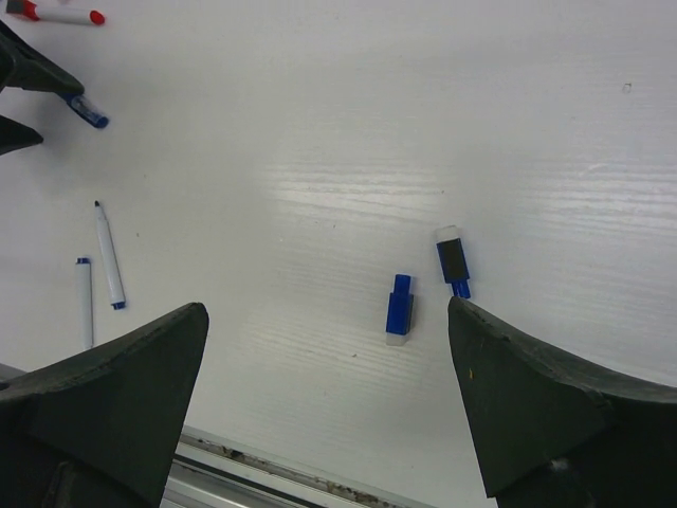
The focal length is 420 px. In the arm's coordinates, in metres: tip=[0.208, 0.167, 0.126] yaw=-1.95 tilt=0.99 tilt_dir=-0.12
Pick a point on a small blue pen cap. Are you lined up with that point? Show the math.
Small blue pen cap: at (400, 304)
Going straight down, the gripper lands at: (392, 300)
Error right in the picture ≈ 0.005 m
Error up in the picture ≈ -0.002 m
Picture right, in the arm's axes = (cos(yaw), sin(yaw)) = (cos(-1.95), sin(-1.95)) = (-0.370, -0.929)
Picture up, in the arm's axes = (-sin(yaw), cos(yaw)) = (0.929, -0.370)
Move = error right × picture right + error up × picture up = 0.005 × (-0.370, -0.929) + (-0.002) × (0.929, -0.370) = (-0.004, -0.004) m
Target = tip + move = (0.208, 0.167) + (-0.004, -0.004) = (0.204, 0.163) m
Length of the move = √((-0.004)² + (-0.004)²) = 0.006 m
Lined up (within 0.02 m)? 0.006 < 0.02, so yes
